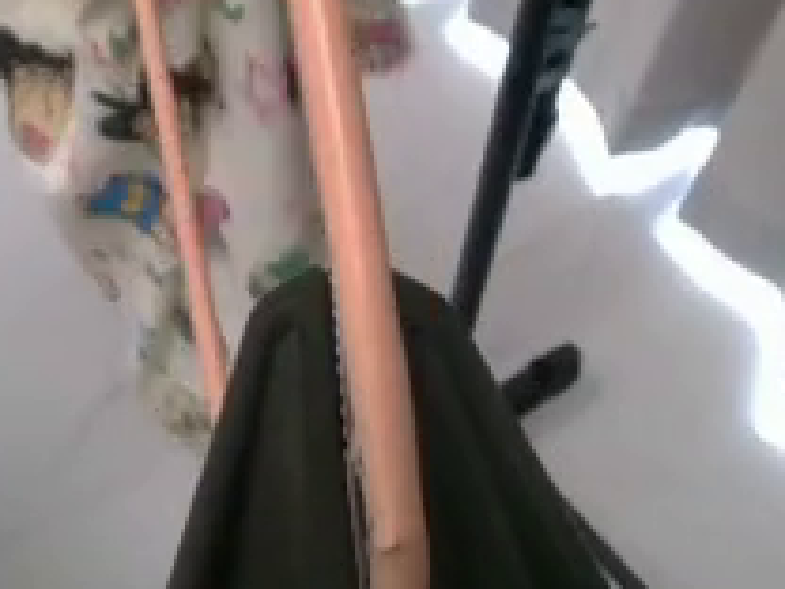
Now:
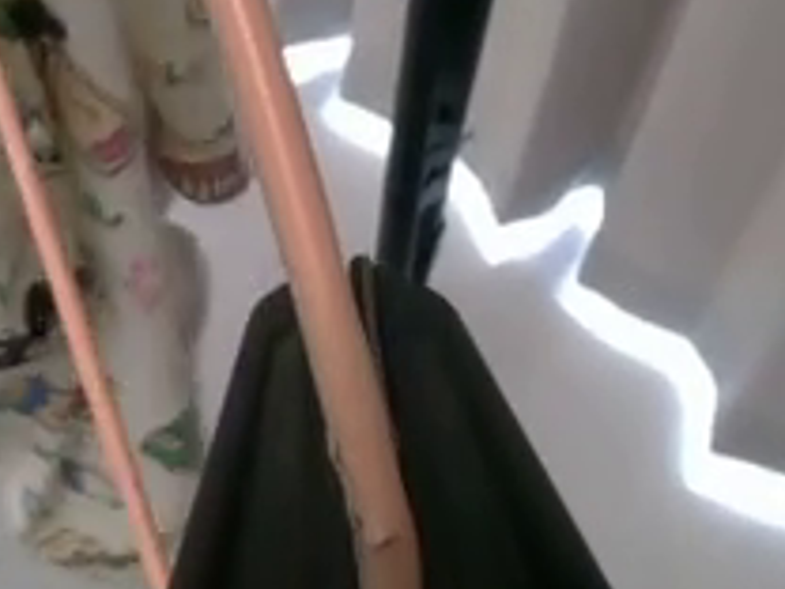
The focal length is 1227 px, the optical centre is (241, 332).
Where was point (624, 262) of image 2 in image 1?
[725, 202]
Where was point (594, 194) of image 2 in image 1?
[707, 135]
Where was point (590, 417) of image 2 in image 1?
[674, 351]
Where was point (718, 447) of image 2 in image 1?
out of view
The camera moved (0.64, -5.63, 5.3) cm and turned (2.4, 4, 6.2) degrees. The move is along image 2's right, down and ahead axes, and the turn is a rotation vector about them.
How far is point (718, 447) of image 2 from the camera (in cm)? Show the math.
Match in image 1: out of view, so can't triangulate
Depth by eye ≈ 124.5 cm
